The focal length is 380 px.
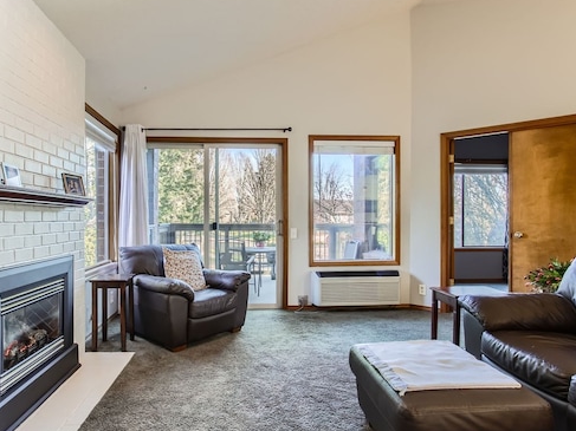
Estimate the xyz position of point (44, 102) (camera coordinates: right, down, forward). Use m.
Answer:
(-1.52, -0.71, 2.26)

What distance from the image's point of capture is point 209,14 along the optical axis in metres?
2.91

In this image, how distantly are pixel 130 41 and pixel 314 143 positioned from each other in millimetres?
2357

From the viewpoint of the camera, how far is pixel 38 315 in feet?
7.12

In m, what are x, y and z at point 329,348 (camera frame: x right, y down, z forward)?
(0.33, 1.11, 3.21)

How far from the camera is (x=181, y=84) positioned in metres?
4.17

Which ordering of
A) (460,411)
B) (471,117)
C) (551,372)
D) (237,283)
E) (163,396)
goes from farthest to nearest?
(471,117), (237,283), (163,396), (551,372), (460,411)

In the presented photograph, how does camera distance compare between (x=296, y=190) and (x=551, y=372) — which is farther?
(x=296, y=190)

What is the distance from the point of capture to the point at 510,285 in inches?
169

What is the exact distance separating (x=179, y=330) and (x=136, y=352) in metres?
0.38

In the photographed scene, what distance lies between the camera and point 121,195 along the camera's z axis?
4.03 metres

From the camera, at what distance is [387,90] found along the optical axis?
464cm

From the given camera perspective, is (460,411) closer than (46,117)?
Yes

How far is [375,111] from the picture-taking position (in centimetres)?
464

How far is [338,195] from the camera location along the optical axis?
470cm

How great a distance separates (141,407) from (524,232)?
12.9ft

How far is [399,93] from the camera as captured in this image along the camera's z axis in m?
4.66

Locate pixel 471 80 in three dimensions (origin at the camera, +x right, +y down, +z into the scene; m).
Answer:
(1.93, -1.44, 4.25)

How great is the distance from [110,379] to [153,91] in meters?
2.92

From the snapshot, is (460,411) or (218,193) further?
(218,193)

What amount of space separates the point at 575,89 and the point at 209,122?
3.55 meters

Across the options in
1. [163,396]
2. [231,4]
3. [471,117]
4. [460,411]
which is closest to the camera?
[460,411]

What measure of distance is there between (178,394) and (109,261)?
2.06 meters
